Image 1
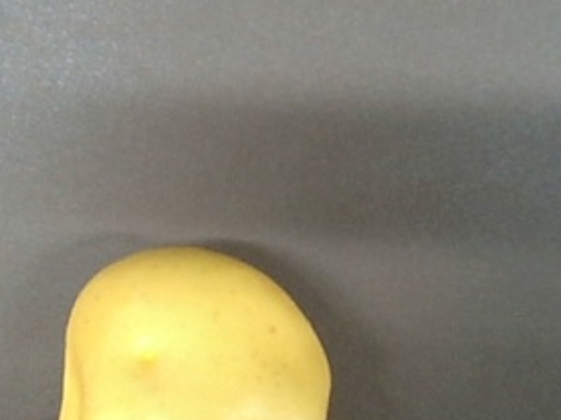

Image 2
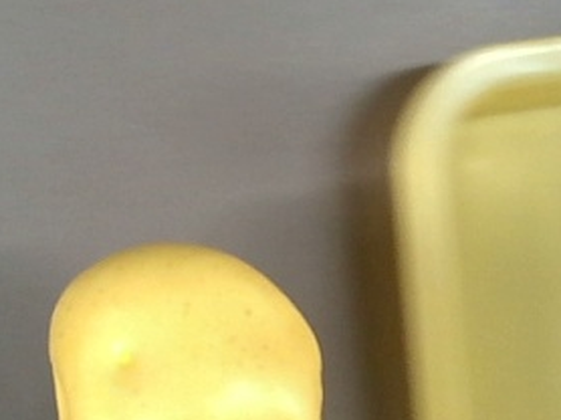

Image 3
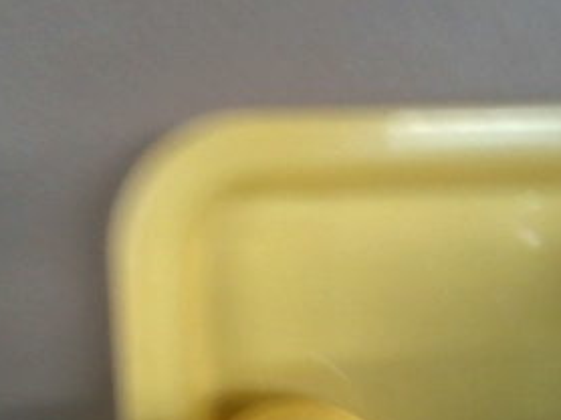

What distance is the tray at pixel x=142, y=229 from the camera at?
Roughly 21.7 centimeters

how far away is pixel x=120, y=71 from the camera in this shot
Roughly 22.3 centimeters

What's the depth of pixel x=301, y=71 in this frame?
Roughly 22.7 centimeters

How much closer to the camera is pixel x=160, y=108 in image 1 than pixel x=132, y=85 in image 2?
9.2 centimeters

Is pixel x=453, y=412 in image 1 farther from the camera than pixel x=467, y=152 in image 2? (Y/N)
N

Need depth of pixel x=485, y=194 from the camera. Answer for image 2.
Roughly 28.3 centimeters

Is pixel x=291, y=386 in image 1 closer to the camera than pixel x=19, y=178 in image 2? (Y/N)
Y

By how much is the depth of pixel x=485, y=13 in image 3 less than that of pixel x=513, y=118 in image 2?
5.1 centimeters

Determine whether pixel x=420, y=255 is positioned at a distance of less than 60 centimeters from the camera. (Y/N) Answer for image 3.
Y

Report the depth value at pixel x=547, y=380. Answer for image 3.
Roughly 24.4 centimeters

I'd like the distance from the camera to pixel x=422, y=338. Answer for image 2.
Roughly 27.2 centimeters

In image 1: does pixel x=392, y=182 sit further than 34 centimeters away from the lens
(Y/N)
N

